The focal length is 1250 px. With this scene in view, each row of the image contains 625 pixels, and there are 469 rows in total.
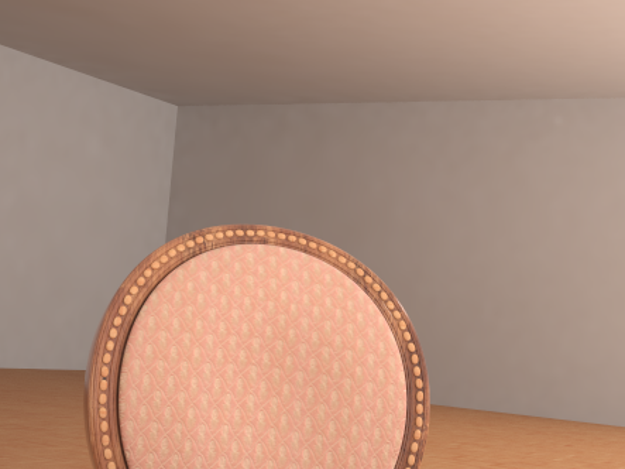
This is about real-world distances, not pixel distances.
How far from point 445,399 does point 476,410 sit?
0.56 m

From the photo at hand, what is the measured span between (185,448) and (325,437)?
6.1 inches

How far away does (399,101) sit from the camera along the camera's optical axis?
1704cm

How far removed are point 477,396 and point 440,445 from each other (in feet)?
20.7

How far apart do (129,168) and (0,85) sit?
2.84m

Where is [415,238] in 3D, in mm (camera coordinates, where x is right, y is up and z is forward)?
(1365, -53, 16788)

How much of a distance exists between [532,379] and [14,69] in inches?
298

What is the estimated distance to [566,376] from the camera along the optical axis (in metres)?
15.6

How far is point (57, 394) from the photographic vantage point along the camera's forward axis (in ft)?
38.4

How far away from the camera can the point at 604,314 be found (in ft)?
50.8

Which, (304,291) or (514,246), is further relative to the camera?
(514,246)

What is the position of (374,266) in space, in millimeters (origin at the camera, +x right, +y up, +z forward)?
(835, -435, 17021)

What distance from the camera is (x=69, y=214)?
16.7 metres

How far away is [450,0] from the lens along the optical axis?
11907 mm

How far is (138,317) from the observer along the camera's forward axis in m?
1.32

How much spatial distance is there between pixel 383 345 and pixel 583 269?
14653mm

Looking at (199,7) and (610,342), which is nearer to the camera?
(199,7)

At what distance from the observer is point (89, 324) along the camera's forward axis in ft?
56.3

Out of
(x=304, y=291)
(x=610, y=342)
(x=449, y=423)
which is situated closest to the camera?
(x=304, y=291)

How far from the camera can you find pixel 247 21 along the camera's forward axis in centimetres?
1332

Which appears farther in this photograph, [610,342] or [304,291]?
[610,342]

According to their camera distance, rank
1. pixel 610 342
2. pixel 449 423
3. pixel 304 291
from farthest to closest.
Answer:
1. pixel 610 342
2. pixel 449 423
3. pixel 304 291

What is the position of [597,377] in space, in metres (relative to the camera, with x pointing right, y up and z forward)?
(3.48, -1.76, 15.44)
